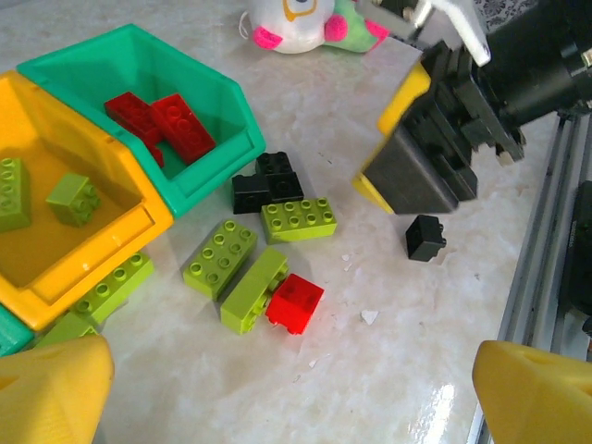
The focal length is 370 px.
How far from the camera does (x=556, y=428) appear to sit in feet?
0.220

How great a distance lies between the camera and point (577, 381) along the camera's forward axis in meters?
0.070

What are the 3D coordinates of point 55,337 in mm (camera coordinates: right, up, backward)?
(-149, -72, -230)

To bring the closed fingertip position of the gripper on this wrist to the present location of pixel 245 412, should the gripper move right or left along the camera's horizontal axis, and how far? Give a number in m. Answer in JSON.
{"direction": "left", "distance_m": 0.031}

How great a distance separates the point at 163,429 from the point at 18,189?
22.4 centimetres

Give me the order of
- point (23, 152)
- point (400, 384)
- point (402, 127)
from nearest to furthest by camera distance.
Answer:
point (402, 127) → point (400, 384) → point (23, 152)

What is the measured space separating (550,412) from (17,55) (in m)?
0.574

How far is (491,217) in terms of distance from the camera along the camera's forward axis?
0.388 meters

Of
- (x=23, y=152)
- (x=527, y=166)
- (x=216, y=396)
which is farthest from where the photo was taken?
(x=527, y=166)

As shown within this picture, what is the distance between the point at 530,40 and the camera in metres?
0.184

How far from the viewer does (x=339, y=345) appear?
286 mm

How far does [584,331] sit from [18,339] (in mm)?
433

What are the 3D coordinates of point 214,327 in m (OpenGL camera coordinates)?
(-0.058, -0.079, -0.280)

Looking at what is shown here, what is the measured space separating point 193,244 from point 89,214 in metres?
0.090

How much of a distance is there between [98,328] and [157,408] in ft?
0.243

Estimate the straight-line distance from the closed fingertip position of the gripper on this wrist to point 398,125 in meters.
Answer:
0.145

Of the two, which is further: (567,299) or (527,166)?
(527,166)

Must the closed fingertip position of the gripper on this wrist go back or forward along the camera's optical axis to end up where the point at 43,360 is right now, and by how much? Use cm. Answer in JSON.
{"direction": "back", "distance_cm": 1.7}

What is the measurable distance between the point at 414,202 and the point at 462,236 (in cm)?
18.5

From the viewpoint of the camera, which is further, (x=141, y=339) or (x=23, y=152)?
(x=23, y=152)

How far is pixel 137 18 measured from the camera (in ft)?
1.694

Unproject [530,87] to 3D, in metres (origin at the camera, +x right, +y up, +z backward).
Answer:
(0.127, 0.072, -0.189)

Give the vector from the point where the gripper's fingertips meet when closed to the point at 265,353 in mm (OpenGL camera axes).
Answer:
(-19, -63, -180)

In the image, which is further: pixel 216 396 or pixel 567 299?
pixel 567 299

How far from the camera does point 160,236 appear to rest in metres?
0.319

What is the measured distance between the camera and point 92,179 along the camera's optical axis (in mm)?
329

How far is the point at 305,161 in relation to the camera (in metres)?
0.398
